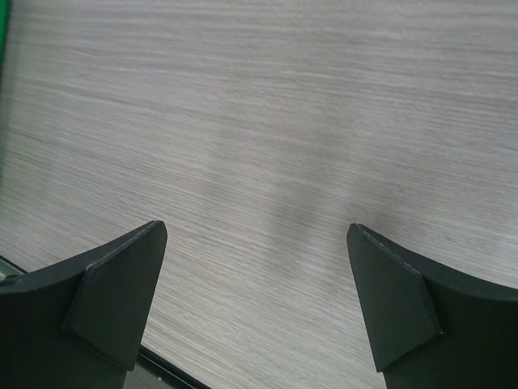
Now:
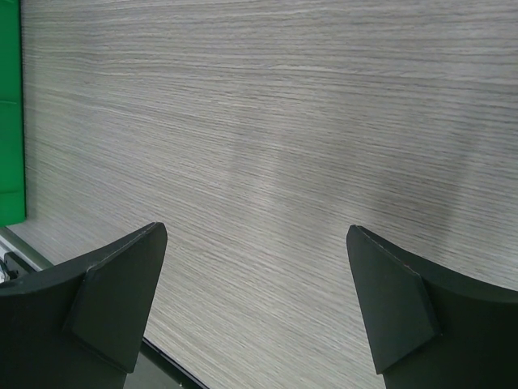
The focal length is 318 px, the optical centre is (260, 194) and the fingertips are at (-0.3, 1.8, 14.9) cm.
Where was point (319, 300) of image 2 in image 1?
[312, 274]
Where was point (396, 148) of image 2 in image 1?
[383, 141]
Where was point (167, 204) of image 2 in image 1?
[163, 193]
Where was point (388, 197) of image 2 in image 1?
[376, 180]
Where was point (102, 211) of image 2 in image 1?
[84, 202]
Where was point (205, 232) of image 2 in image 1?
[203, 219]
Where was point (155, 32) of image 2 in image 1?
[165, 33]
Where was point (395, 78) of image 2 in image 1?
[382, 86]
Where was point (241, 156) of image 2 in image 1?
[245, 147]
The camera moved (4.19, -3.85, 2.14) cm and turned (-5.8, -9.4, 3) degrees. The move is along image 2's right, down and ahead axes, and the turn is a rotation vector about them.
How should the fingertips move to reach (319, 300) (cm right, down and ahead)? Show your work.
Match in image 1: (312, 274)
Lens distortion: small
Corrected for the turn = (312, 274) rotated by (5.8, 9.4, -3) degrees = (369, 239)
Disparity in y = 239 - 300 = -61 px
Pixels from centre = 239 - 194 = 45 px
Depth = (focal length * move down - pixels from centre * move ahead) / disparity = (318 * (-3.85) - 45 * 2.14) / (-61) = (-1224.3 - 96.3) / (-61) = -1320.6 / (-61) = 21.6 cm
Right of the camera = (x - centre x) * depth / focal length = (319 - 260) * 21.6 / 318 = 4.0 cm
Down from the camera = (y - centre y) * depth / focal length = (300 - 194) * 21.6 / 318 = 7.2 cm
From the fingertips = (right, down, depth) - fingertips = (4.0, 7.2, 21.6) - (-0.3, 1.8, 14.9) = (4.3, 5.4, 6.7) cm
Between the fingers? no
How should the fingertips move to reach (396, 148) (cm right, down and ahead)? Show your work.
Match in image 1: (383, 141)
Lens distortion: small
Corrected for the turn = (383, 141) rotated by (5.8, 9.4, -3) degrees = (447, 93)
Disparity in y = 93 - 148 = -55 px
Pixels from centre = 93 - 194 = -101 px
Depth = (focal length * move down - pixels from centre * move ahead) / disparity = (318 * (-3.85) - (-101) * 2.14) / (-55) = (-1224.3 - (-216.14)) / (-55) = -1008.16 / (-55) = 18.3 cm
Right of the camera = (x - centre x) * depth / focal length = (396 - 260) * 18.3 / 318 = 7.8 cm
Down from the camera = (y - centre y) * depth / focal length = (148 - 194) * 18.3 / 318 = -2.6 cm
From the fingertips = (right, down, depth) - fingertips = (7.8, -2.6, 18.3) - (-0.3, 1.8, 14.9) = (8.1, -4.4, 3.4) cm
Between the fingers? no
